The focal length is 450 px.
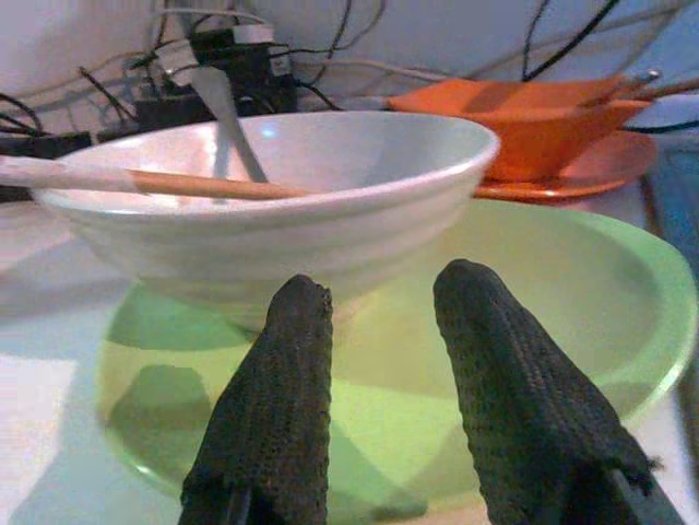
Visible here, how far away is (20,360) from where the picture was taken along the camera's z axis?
0.591 ft

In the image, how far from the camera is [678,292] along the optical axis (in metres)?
0.149

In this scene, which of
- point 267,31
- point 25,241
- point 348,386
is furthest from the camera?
point 267,31

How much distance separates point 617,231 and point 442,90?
0.255 meters

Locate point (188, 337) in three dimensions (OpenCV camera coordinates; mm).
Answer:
(-62, 28, 166)

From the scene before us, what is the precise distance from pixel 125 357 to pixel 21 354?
67 millimetres

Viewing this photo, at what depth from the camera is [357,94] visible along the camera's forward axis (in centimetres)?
57.3

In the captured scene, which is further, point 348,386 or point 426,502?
point 348,386

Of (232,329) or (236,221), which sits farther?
(232,329)

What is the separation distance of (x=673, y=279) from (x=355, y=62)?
0.491m

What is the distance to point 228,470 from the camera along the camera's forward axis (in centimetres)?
5.6

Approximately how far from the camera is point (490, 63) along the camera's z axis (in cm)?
48.1

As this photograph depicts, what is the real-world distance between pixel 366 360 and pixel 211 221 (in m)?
0.079

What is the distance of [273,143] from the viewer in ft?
0.733

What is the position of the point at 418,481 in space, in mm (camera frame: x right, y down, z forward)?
(16, 54, 109)

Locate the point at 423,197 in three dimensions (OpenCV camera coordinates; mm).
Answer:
(18, -17, 113)

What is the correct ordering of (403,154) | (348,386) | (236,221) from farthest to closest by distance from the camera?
(403,154), (348,386), (236,221)

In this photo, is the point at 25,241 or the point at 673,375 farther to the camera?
the point at 25,241

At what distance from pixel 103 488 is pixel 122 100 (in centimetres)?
61.4

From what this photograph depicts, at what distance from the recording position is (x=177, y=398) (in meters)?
0.140

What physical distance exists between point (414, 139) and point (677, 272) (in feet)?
0.387

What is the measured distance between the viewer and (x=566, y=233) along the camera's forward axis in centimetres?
21.4

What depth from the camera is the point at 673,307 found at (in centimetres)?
14.4
